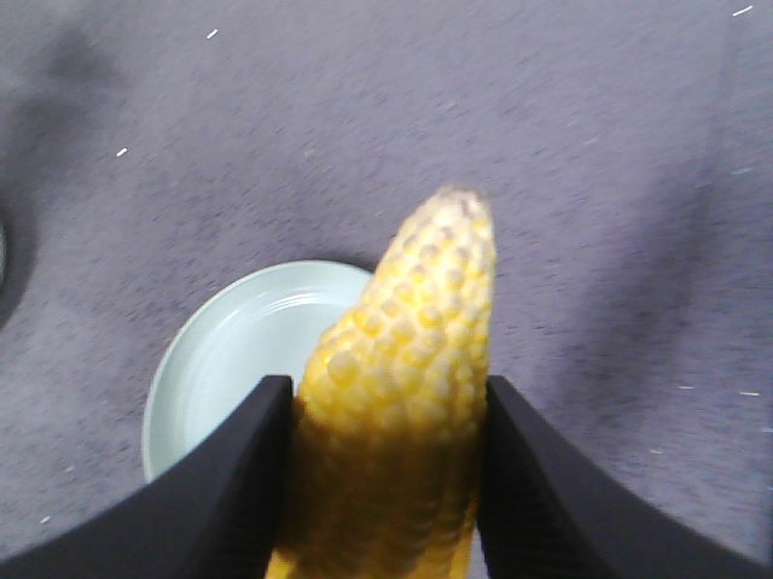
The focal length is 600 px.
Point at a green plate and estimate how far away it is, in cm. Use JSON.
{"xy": [259, 328], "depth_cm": 40.1}
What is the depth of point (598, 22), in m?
0.450
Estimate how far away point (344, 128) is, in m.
0.469
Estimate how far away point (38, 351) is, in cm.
45.8
